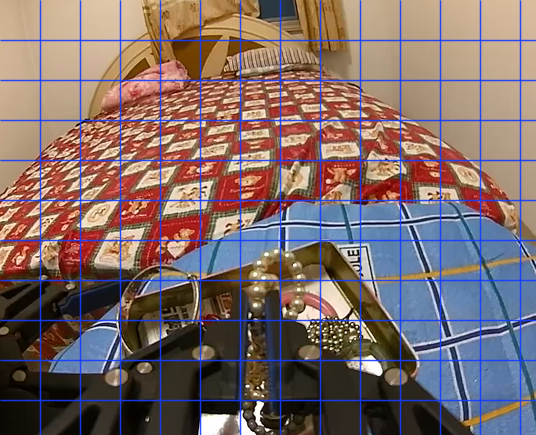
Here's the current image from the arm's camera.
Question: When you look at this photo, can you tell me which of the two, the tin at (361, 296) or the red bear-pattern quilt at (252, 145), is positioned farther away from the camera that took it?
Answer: the red bear-pattern quilt

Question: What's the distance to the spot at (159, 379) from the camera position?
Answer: 66 mm

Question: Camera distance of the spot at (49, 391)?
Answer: 73 mm

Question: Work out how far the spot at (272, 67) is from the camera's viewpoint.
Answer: 1607 mm

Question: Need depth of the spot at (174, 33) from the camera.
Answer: 1634 mm

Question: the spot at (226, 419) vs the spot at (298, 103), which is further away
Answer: the spot at (298, 103)

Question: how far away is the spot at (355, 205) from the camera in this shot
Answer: 353 mm

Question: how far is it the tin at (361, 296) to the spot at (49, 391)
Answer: 226 mm

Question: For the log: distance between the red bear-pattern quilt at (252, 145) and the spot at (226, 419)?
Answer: 525 mm

